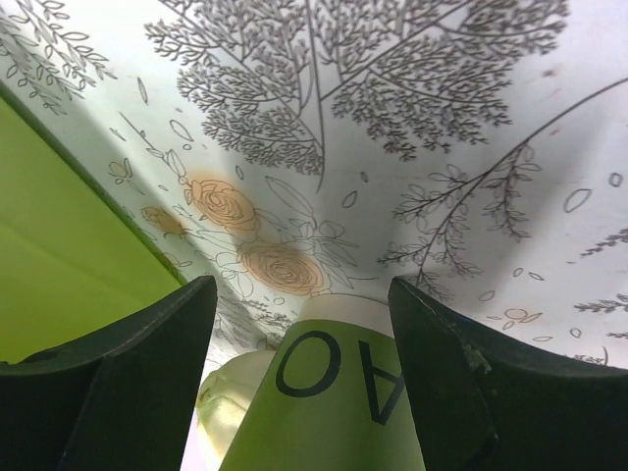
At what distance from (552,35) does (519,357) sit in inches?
2.36

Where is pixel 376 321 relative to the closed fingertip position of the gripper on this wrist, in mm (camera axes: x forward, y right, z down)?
(9, 30, 16)

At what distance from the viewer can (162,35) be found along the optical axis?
0.313 ft

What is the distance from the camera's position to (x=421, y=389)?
0.110 metres

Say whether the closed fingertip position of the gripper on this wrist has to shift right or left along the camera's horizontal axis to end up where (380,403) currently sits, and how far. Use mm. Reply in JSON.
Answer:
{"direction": "right", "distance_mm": 27}

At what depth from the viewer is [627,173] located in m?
0.085

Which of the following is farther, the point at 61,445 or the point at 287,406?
the point at 287,406

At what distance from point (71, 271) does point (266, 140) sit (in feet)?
0.288

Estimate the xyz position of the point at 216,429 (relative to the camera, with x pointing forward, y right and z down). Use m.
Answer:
(0.206, -0.048, 0.103)

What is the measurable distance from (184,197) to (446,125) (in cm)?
9.9

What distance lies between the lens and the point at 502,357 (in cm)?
7.2

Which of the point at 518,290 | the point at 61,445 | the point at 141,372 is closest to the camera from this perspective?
the point at 61,445

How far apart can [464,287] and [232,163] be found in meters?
0.092

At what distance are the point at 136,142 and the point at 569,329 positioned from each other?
166 mm

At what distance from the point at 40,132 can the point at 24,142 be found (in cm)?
1.5

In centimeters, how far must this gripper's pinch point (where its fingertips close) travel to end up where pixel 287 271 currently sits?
1.9

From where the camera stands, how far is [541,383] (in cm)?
5.4

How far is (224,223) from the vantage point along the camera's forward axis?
154 millimetres

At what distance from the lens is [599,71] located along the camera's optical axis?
7.2 centimetres

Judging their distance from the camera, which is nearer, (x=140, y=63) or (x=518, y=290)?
(x=140, y=63)

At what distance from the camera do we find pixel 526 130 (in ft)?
0.279

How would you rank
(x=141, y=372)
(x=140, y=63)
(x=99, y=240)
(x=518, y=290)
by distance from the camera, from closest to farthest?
(x=141, y=372) < (x=140, y=63) < (x=518, y=290) < (x=99, y=240)

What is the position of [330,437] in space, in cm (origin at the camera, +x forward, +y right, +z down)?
(12.5, 0.8, 6.4)

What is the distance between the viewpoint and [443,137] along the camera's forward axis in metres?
0.093

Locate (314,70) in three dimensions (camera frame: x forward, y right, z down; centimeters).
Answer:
(9.0, 0.2, -4.0)

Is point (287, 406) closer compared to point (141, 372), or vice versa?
point (141, 372)

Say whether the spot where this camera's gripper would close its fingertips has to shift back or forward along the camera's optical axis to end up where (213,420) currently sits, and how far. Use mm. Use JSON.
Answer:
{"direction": "forward", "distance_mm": 59}
